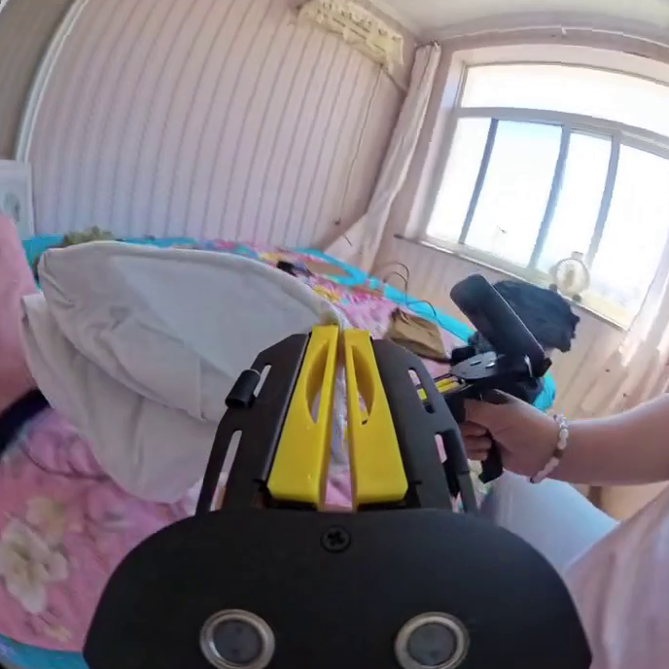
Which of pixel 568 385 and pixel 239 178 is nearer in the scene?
pixel 568 385

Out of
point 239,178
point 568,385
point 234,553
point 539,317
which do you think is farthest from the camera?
point 239,178

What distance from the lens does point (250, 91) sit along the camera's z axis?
164.3 cm

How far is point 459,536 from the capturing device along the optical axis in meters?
0.045

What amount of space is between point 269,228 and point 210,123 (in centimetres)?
107.9

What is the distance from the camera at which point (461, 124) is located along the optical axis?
217.9 centimetres

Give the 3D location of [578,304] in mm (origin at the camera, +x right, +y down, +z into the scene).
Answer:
(1660, -189, 1407)

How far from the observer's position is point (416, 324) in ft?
4.261

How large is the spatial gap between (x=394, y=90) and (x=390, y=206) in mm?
1379

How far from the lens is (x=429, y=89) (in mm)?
2035

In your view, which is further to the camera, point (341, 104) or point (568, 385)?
point (341, 104)

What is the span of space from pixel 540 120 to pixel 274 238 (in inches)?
109.72

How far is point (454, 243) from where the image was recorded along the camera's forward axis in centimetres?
240.9

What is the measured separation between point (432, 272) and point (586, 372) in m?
1.595

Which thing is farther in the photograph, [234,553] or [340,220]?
[340,220]

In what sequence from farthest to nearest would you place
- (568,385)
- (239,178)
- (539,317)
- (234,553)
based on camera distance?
(239,178)
(568,385)
(539,317)
(234,553)

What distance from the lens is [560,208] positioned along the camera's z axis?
5.252 ft

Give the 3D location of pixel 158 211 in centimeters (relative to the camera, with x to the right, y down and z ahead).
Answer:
(-140.7, -95.3, 178.0)

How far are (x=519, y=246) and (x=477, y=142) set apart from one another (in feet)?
3.881

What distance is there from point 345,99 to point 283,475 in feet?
9.965

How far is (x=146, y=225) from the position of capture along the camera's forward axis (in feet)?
5.822

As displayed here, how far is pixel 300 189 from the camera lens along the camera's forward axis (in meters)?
2.347

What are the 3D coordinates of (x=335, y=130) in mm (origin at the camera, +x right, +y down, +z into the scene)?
(-5, -1952, 2199)
